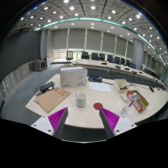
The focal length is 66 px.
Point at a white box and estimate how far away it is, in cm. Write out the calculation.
Location: (73, 76)
Opposite edges: (60, 77), (86, 77)
Span in pixels = 86 - 60 = 26 px
Physical span ~ 31.1 cm
Distance from the camera = focal length * physical span / span in pixels = 66 * 31.1 / 26 = 78.9 cm
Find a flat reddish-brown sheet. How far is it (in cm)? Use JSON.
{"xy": [52, 98], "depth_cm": 60.1}
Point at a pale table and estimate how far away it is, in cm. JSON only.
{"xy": [75, 109], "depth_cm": 53.1}
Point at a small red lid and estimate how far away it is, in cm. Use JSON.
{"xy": [97, 106], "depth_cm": 57.4}
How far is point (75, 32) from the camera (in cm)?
390.7
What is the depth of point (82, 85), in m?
0.852
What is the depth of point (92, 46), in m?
4.607
